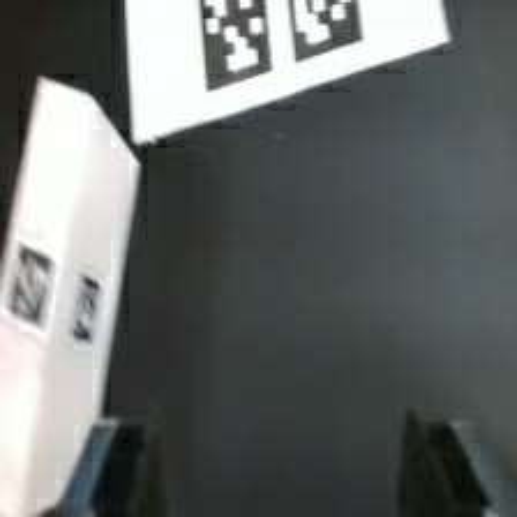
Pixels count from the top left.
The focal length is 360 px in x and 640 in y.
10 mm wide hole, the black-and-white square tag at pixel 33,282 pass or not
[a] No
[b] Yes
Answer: [a] No
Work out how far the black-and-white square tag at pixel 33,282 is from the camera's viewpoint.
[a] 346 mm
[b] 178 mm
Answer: [b] 178 mm
